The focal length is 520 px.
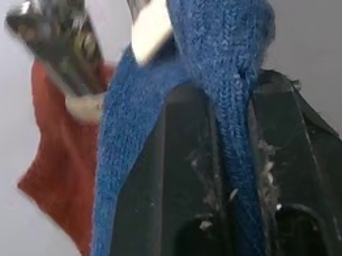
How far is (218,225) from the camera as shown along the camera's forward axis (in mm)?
66

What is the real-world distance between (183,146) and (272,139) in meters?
0.013

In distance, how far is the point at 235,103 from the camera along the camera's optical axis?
3.31 inches

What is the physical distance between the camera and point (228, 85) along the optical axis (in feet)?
0.279

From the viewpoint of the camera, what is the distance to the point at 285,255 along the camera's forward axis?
0.219 ft

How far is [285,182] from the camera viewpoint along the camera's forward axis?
0.069m

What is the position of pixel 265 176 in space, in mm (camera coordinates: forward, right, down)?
(71, 13, 6)

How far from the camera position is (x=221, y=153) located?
3.10 inches

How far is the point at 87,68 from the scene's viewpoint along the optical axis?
220 millimetres

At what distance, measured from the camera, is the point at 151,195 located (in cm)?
7.2

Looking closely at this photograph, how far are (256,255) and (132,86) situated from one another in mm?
61

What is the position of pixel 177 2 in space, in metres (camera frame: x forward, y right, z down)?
(0.096, 0.001, -0.024)

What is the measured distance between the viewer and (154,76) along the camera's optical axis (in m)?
0.121

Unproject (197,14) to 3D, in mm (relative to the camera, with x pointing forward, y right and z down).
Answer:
(90, 5, -20)
